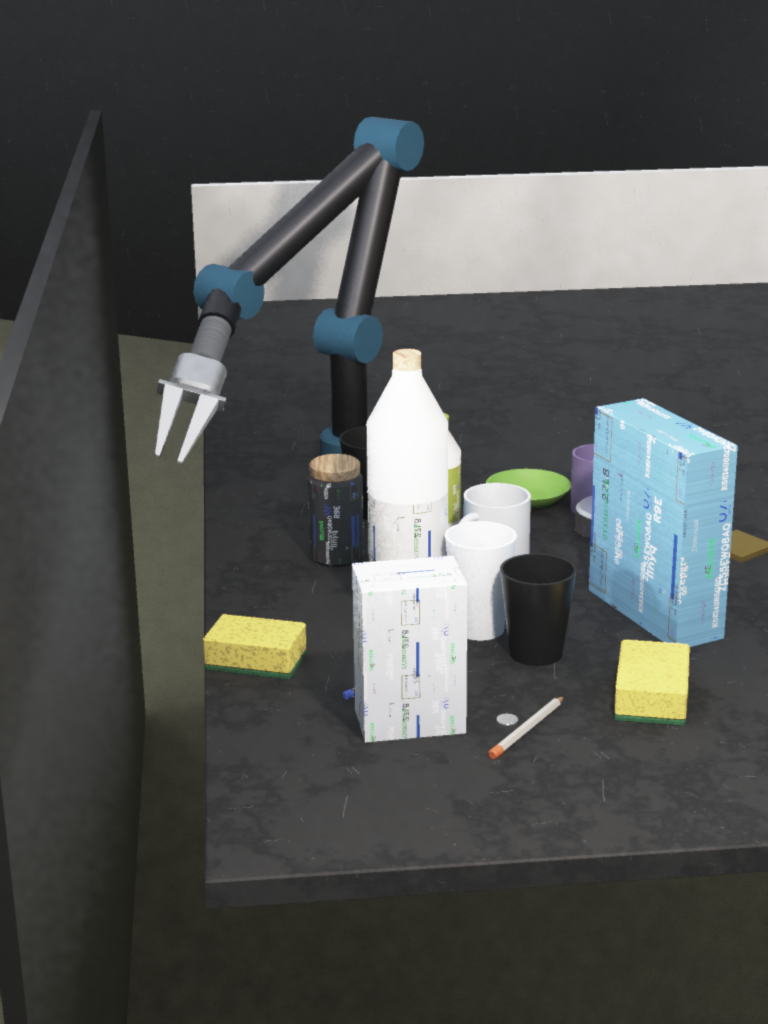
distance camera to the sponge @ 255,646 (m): 1.82
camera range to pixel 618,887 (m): 2.95
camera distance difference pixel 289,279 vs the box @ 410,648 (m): 1.52
